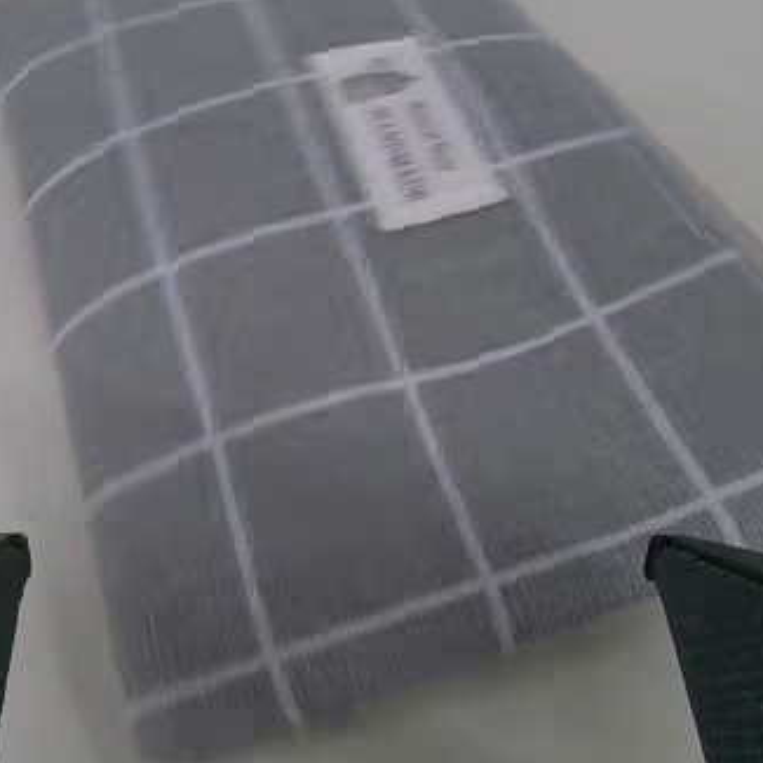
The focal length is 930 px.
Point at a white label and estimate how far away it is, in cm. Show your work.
Location: (419, 160)
Opposite edges: (349, 154), (454, 107)
Span in pixels = sqrt((454 - 349)^2 + (154 - 107)^2) = 115 px
True span ≈ 2.3 cm
Depth = focal length * true span / span in pixels = 930 * 2.3 / 115 = 18.6 cm
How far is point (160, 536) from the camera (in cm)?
14.9
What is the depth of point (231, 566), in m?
0.142
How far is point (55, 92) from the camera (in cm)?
21.9
